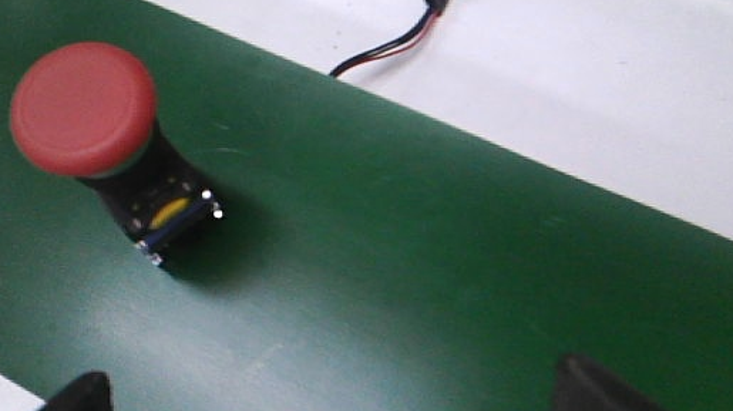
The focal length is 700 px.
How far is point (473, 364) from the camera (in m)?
0.220
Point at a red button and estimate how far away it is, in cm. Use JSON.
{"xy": [84, 101], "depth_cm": 16.5}
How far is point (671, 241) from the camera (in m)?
0.229
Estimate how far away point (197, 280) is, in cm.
23.6
